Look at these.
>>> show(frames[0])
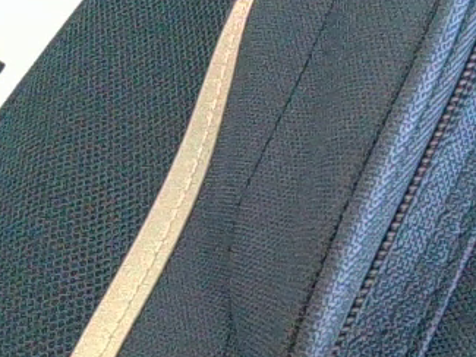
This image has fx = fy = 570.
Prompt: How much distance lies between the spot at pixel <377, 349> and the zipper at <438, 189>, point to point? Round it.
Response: 1 inch

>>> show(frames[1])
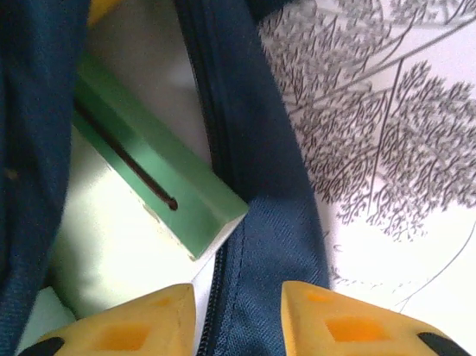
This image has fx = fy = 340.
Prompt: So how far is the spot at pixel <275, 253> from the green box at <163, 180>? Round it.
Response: 2 inches

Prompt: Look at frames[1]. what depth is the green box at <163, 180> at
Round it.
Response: 4 inches

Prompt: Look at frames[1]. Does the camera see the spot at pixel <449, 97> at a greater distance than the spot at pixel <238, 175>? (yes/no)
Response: no

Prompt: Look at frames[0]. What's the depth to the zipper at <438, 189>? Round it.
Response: 4 inches

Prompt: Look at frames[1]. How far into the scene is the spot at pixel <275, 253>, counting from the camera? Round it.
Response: 5 inches

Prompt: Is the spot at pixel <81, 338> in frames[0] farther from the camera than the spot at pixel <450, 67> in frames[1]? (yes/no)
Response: yes

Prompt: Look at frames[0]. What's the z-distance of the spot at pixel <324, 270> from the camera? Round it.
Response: 3 inches

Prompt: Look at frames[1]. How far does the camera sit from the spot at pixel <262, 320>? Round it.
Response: 5 inches

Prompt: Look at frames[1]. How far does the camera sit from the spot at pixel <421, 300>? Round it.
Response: 5 inches

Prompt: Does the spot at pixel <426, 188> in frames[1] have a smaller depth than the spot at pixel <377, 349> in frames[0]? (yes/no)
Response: no

